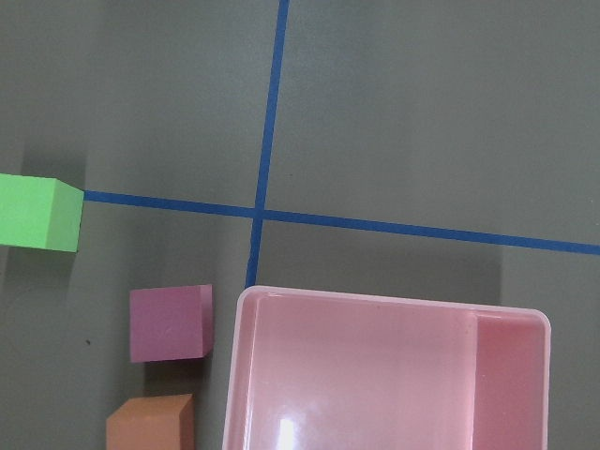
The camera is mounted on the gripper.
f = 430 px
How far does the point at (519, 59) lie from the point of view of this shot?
18.4 inches
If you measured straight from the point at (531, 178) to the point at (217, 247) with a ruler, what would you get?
13.1 inches
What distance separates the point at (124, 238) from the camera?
16.8 inches
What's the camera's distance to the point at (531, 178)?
17.9 inches
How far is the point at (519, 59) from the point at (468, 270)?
9.3 inches
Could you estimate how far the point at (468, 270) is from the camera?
17.4 inches
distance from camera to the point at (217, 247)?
17.0 inches
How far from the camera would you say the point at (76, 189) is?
16.2 inches
